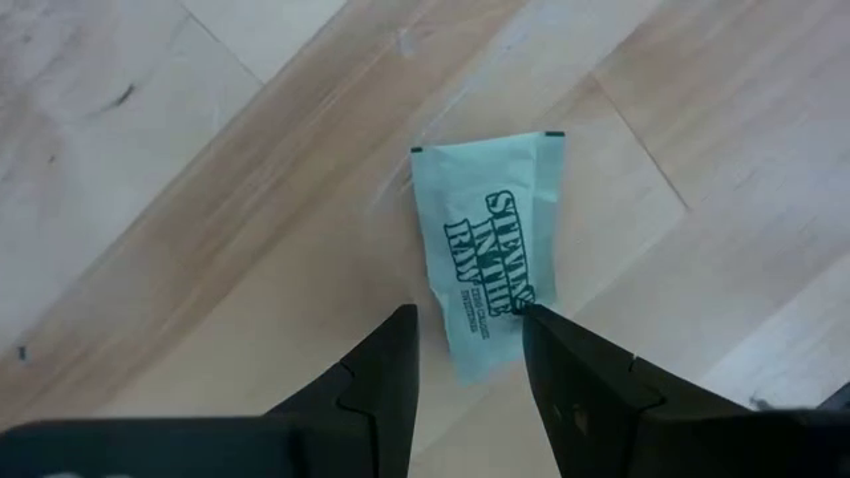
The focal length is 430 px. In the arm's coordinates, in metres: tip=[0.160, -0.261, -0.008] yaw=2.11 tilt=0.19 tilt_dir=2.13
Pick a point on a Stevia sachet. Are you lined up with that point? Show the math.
Stevia sachet: pixel (488, 248)
Going straight down, the gripper lands at: (468, 317)
Error right in the image ≈ 0.005 m
Error up in the image ≈ 0.018 m
Image right, in the arm's axes = (cos(yaw), sin(yaw)) = (cos(2.11), sin(2.11)) = (-0.513, 0.858)
Image up, in the arm's axes = (-sin(yaw), cos(yaw)) = (-0.858, -0.513)
Move = error right × image right + error up × image up = 0.005 × (-0.513, 0.858) + 0.018 × (-0.858, -0.513) = (-0.018, -0.005) m
Goal = tip + move = (0.160, -0.261) + (-0.018, -0.005) = (0.142, -0.266) m
Length of the move = √((-0.018)² + (-0.005)²) = 0.019 m
Lined up (within 0.02 m)? 0.019 < 0.02, so yes
